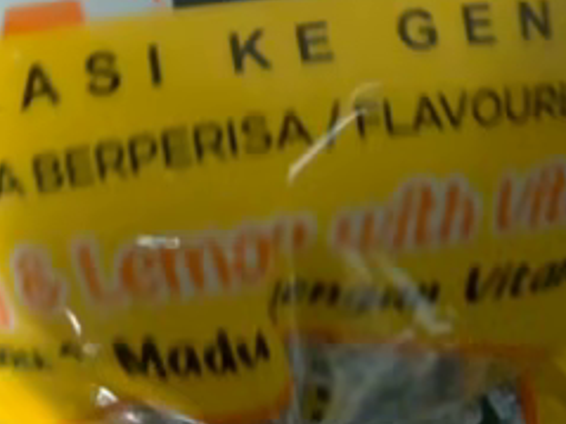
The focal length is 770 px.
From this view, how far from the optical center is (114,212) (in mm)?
69

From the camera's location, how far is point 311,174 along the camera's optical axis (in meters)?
0.070

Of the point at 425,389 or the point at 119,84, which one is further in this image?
the point at 425,389

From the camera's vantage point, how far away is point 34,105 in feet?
0.218

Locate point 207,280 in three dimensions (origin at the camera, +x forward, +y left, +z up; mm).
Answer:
(73, 7, -7)

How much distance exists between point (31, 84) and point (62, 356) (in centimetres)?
2.7

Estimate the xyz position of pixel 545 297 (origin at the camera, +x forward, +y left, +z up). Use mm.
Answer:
(83, -28, -9)

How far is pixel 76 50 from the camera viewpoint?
0.219ft

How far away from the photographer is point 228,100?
0.224 feet

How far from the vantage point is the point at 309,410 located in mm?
84

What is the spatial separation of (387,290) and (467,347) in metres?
0.014

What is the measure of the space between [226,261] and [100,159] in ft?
0.049

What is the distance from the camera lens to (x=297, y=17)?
0.226 ft

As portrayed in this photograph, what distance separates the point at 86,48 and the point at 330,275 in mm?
31

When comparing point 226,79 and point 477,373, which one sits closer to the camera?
point 226,79

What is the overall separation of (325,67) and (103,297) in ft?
0.098

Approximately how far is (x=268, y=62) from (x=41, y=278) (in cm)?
2.9

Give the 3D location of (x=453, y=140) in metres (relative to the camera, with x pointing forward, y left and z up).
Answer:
(0.071, -0.015, 0.006)

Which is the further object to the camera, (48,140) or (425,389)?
(425,389)

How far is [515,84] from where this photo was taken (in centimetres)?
7.1

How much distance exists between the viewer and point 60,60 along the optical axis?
0.067m
